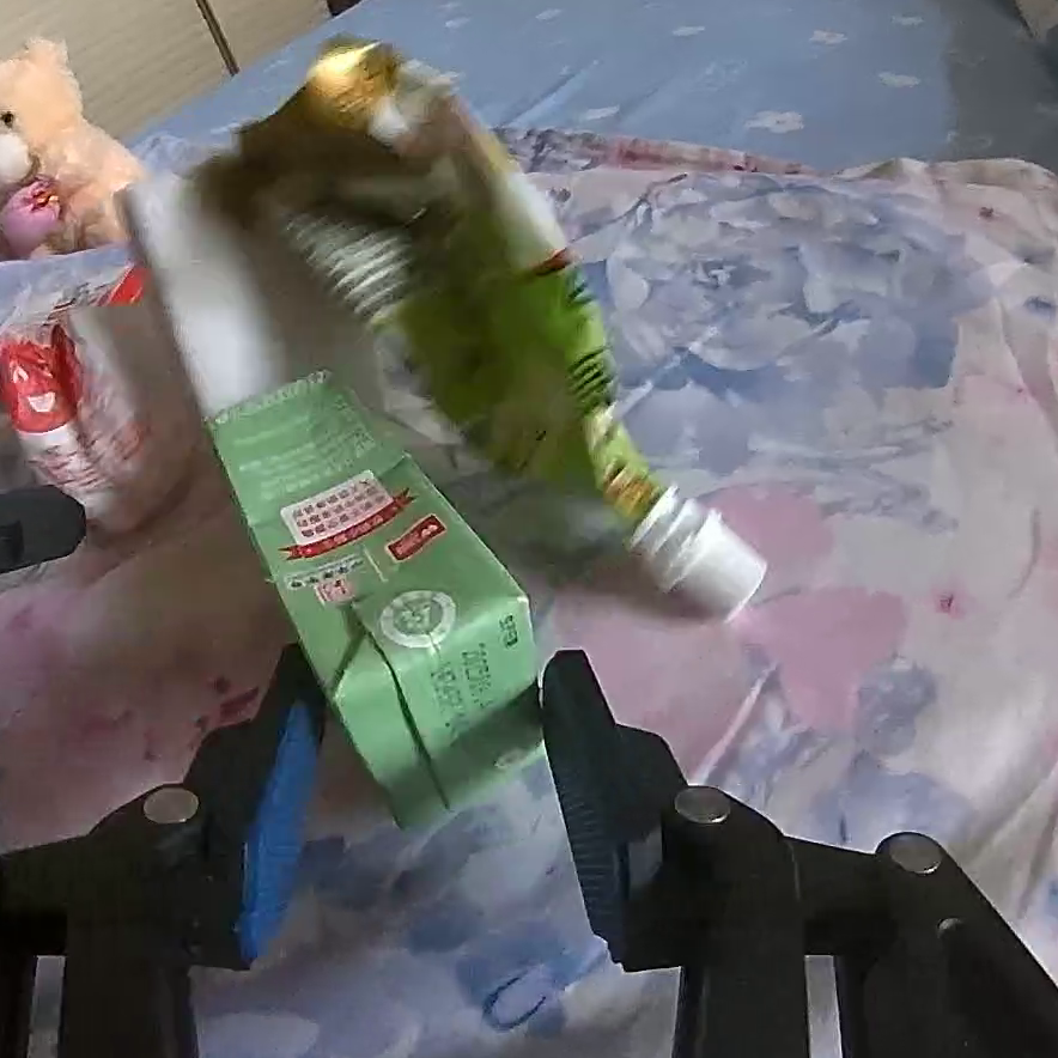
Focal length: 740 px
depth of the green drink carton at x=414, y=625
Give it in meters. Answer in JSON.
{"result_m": 0.104}
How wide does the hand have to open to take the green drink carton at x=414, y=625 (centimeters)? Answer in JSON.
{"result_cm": 3.1}
